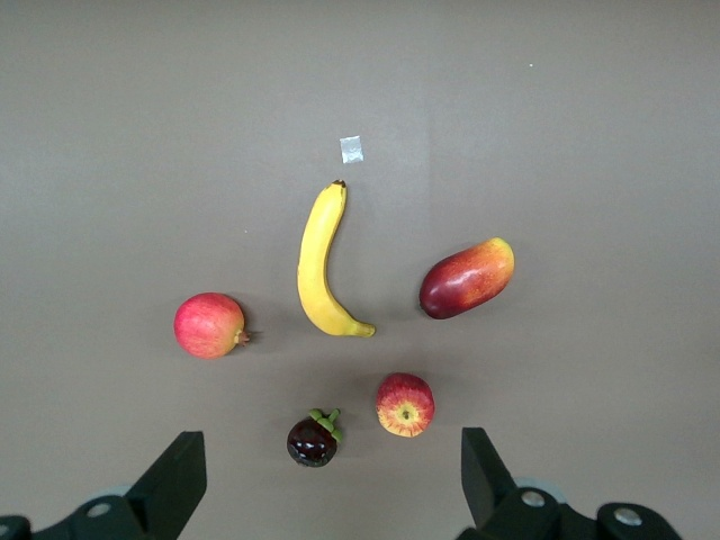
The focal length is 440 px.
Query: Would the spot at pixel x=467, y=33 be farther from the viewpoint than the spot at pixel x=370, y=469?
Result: no
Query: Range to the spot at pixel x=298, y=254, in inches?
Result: 21.2 in.
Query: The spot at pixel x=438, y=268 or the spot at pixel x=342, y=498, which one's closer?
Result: It's the spot at pixel x=438, y=268.
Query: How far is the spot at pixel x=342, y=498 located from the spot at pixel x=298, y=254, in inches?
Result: Somewhere around 13.0 in.
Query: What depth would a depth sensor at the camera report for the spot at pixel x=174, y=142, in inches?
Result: That's 20.6 in.
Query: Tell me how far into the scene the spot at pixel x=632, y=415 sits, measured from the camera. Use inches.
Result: The depth is 21.6 in.
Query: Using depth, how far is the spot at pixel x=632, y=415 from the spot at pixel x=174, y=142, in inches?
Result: It comes to 26.1 in.
